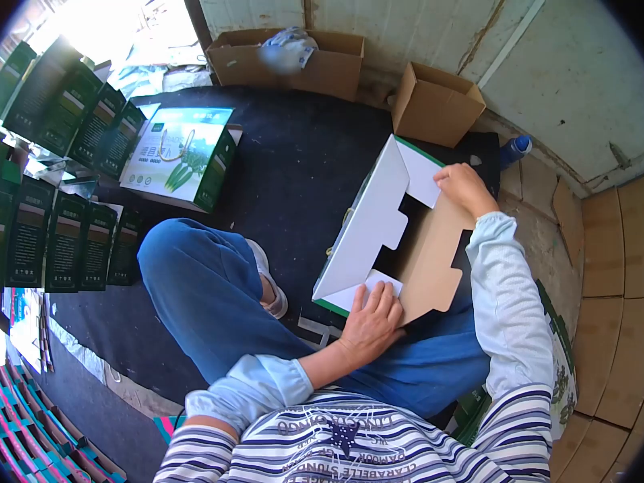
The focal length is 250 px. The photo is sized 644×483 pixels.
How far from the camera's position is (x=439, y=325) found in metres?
0.418

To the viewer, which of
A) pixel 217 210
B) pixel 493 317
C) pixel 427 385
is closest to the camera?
pixel 493 317

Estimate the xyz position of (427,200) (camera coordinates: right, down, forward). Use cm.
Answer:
(20.5, -8.2, 44.7)

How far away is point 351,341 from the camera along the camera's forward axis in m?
0.349

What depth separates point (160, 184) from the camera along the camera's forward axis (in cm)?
61.8

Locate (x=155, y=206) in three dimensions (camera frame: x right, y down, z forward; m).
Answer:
(-0.596, -0.132, 0.738)

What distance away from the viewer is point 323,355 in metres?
0.334

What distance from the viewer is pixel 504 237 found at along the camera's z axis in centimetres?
25.9

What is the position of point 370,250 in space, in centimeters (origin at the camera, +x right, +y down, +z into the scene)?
(8.4, 1.4, 41.9)

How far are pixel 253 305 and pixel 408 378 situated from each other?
286 millimetres

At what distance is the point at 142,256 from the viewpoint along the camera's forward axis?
262mm

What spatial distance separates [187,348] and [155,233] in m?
0.171

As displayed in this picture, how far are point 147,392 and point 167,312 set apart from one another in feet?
2.341

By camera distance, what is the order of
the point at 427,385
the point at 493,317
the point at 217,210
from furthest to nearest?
the point at 217,210, the point at 427,385, the point at 493,317

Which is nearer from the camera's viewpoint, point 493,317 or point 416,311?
point 493,317

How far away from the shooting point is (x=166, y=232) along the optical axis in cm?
27.3

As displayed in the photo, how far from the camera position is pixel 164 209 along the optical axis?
735mm

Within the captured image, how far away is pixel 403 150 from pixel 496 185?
0.576m

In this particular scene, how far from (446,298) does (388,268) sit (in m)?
0.156

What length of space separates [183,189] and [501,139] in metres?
1.097

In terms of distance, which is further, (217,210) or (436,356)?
(217,210)

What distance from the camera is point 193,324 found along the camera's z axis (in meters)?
0.283

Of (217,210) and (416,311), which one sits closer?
(416,311)
